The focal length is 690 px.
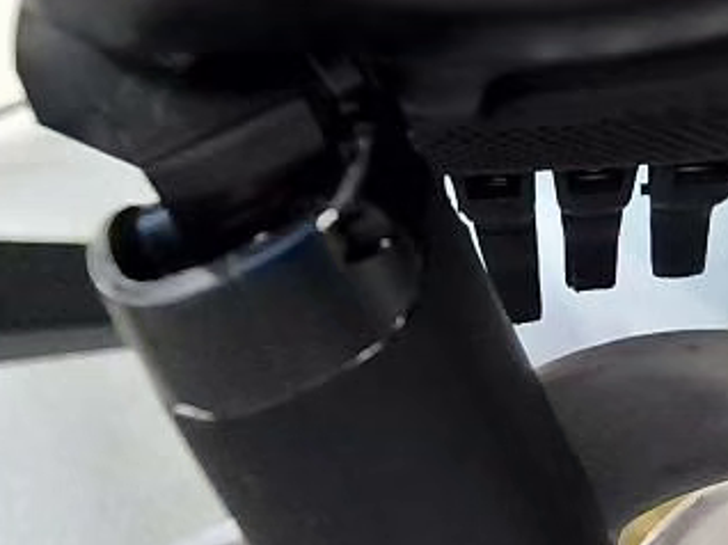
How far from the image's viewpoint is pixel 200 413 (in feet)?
0.213

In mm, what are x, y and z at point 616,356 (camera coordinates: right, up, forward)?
(38, -12, 100)

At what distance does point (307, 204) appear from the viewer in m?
0.060

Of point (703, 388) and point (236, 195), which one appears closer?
point (236, 195)

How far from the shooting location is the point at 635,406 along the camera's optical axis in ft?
0.326

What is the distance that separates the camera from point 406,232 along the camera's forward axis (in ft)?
0.201

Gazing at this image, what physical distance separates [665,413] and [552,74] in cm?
6.5

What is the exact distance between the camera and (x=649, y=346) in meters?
0.098

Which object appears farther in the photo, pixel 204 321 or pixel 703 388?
pixel 703 388

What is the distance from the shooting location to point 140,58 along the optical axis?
60mm

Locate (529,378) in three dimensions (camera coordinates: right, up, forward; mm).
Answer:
(18, -11, 72)

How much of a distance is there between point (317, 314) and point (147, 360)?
0.053 ft

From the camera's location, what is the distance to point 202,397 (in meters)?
0.064

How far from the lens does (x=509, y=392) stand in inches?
2.67

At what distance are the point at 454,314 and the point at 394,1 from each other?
1.08 inches

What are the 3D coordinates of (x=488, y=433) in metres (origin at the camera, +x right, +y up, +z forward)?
(0.012, -0.016, 0.066)

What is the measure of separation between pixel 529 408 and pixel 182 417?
1.32 inches

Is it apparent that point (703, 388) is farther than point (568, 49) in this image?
Yes

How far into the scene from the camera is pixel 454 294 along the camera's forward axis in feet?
0.212

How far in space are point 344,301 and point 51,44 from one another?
31 millimetres

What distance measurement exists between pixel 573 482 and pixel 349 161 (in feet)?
0.145
